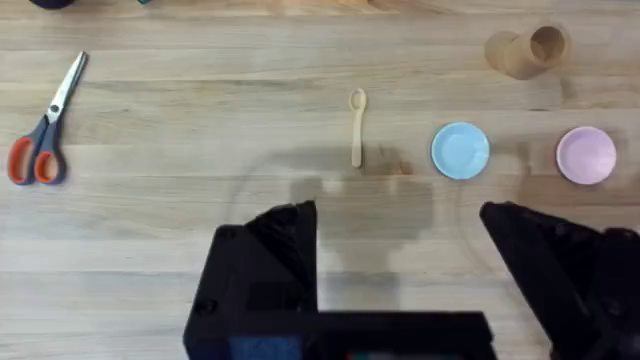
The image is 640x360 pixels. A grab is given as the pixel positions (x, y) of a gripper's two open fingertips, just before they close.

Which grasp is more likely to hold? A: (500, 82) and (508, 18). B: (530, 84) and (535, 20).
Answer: B

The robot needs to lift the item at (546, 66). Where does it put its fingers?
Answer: [[518, 27], [550, 77]]

